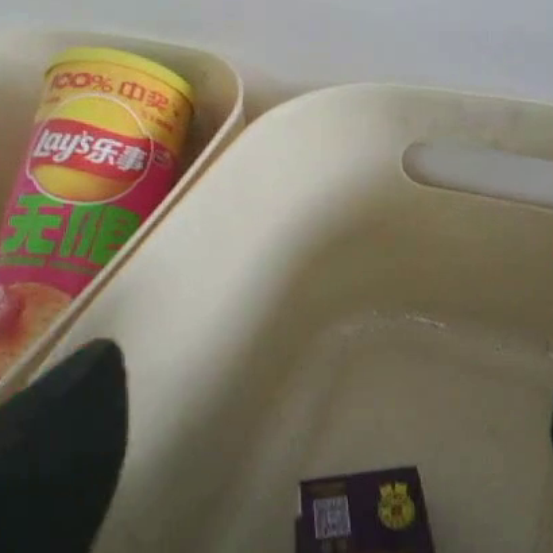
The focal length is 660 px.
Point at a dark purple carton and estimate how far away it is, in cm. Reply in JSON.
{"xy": [362, 515], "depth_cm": 24.9}
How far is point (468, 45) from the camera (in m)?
0.249
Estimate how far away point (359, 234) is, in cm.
31.3
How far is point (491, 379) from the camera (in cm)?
32.0
